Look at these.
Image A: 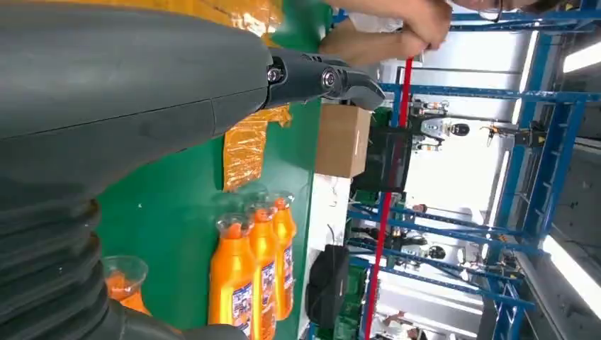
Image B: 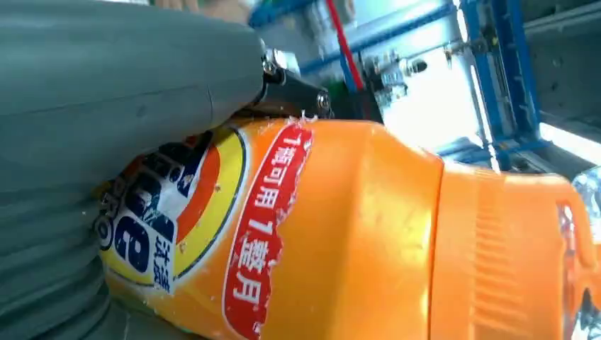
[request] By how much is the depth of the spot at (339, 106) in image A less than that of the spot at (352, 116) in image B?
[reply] 40.5 in
